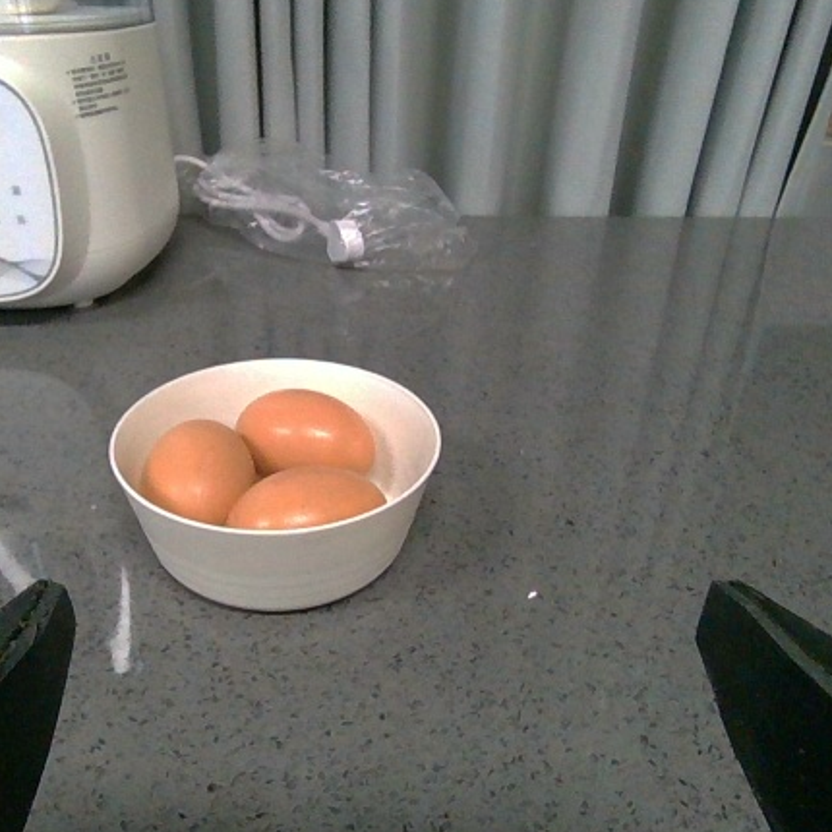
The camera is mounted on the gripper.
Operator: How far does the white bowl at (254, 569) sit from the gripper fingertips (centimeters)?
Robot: My estimate: 14.5 cm.
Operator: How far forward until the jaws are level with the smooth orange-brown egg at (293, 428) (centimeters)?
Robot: The smooth orange-brown egg at (293, 428): 18.3 cm.
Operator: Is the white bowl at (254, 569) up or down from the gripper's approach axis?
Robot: Shift down.
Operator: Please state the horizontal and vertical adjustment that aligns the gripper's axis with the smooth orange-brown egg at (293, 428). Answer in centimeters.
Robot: It's 1.5 cm left and 7.9 cm down.
